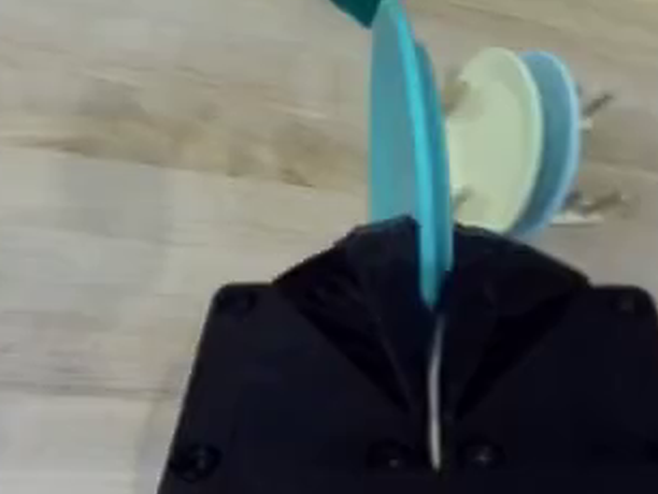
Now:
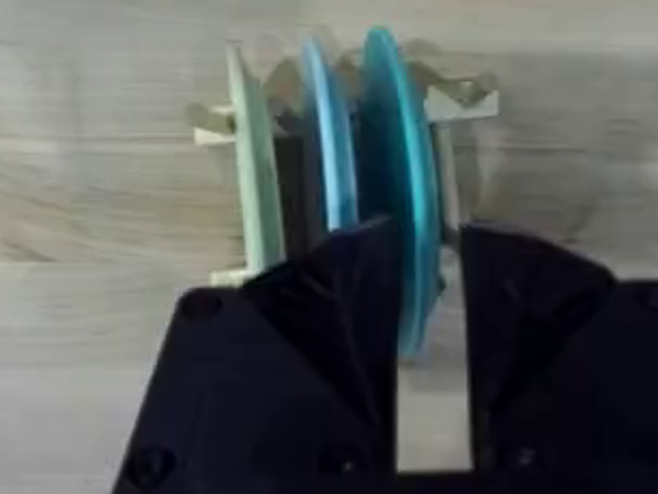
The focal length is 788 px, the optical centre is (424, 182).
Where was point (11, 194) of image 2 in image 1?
[292, 141]
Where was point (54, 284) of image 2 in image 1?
[313, 202]
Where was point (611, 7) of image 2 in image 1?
[648, 83]
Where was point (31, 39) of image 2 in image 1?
[315, 49]
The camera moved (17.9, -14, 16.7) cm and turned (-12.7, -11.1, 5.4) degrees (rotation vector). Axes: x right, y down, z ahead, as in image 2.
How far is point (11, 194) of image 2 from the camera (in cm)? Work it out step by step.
Match in image 1: (292, 141)
Lens distortion: small
Corrected for the turn = (292, 141) rotated by (12.7, 11.1, -5.4) degrees = (433, -32)
Parallax in x = 433 - 11 = 422 px
Pixels from centre = 433 - 424 = 9 px
Depth = (focal length * move right - pixels from centre * move ahead) / parallax = (788 * 17.9 - 9 * 16.7) / 422 = (14105.2 - 150.3) / 422 = 13954.9 / 422 = 33.1 cm
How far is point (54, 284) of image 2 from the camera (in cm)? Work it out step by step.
Match in image 1: (313, 202)
Lens distortion: small
Corrected for the turn = (313, 202) rotated by (12.7, 11.1, -5.4) degrees = (460, 29)
Parallax in x = 460 - 54 = 406 px
Pixels from centre = 460 - 424 = 36 px
Depth = (focal length * move right - pixels from centre * move ahead) / parallax = (788 * 17.9 - 36 * 16.7) / 406 = (14105.2 - 601.2) / 406 = 13504 / 406 = 33.3 cm
